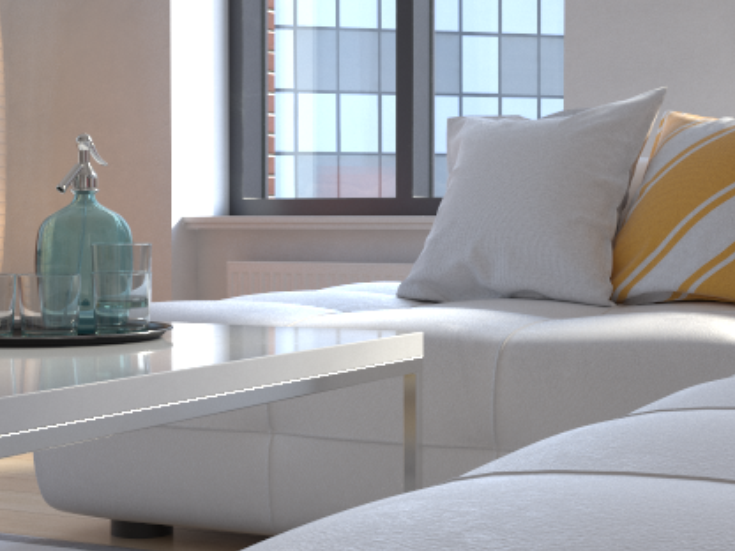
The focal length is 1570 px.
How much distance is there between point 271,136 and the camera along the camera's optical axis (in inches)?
208

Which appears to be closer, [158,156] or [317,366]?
[317,366]

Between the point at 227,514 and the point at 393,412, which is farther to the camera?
the point at 227,514

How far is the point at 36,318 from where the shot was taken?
6.16ft

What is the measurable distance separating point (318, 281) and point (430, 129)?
0.66m

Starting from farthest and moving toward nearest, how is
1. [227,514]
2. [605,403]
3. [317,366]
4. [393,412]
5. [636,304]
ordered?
[636,304]
[227,514]
[393,412]
[605,403]
[317,366]

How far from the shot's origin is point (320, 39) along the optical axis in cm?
520

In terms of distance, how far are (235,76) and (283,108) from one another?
0.20 m

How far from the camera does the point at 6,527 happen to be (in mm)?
3019

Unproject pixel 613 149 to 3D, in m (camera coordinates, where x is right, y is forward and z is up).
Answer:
(0.49, 3.14, 0.25)

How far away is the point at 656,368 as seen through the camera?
92.6 inches

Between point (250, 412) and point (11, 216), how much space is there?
9.09 feet

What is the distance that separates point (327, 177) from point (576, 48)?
1.18m

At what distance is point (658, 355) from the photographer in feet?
7.75

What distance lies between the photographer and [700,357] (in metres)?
2.33

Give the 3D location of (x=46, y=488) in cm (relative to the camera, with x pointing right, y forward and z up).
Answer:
(-59, 288, -39)

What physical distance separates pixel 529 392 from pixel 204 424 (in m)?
0.60

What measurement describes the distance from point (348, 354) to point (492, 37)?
315 cm

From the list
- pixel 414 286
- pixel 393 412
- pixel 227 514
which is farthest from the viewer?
pixel 414 286

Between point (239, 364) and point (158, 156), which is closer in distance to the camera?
point (239, 364)

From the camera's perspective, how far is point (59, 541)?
284 centimetres

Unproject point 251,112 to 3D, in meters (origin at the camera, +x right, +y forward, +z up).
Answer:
(-0.39, 5.25, 0.55)

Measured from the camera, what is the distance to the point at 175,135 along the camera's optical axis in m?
4.94
